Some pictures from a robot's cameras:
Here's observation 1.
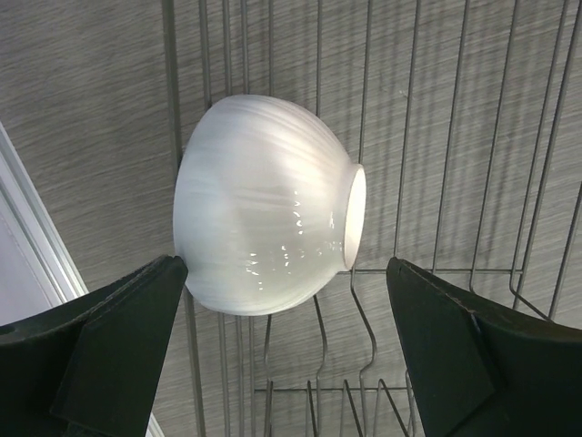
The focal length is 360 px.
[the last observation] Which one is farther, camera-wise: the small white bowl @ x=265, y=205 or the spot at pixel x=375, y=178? The spot at pixel x=375, y=178.
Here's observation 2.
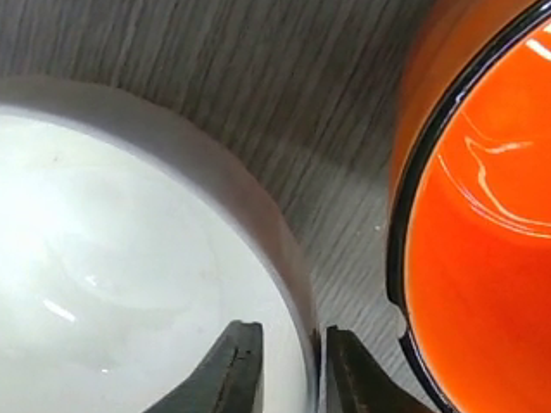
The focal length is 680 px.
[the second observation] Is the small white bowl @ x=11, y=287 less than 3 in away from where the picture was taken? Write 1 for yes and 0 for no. 0
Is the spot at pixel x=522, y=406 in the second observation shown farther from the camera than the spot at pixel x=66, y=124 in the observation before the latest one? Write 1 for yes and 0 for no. 0
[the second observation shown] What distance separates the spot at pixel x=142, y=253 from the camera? About 7.4 in.
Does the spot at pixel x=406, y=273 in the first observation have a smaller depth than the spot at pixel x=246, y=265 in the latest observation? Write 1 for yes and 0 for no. 1
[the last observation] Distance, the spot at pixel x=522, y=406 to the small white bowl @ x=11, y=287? About 5.4 in.
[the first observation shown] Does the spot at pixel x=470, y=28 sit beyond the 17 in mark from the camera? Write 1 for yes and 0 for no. 0
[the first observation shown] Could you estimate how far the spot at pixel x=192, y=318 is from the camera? About 11.7 in.
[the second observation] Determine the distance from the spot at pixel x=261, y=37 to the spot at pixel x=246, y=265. About 2.3 in.
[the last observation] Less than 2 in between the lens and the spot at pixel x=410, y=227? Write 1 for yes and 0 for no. 0
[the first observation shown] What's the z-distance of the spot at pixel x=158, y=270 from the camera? About 4.9 in.
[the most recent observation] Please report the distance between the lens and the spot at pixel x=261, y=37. About 6.7 in.
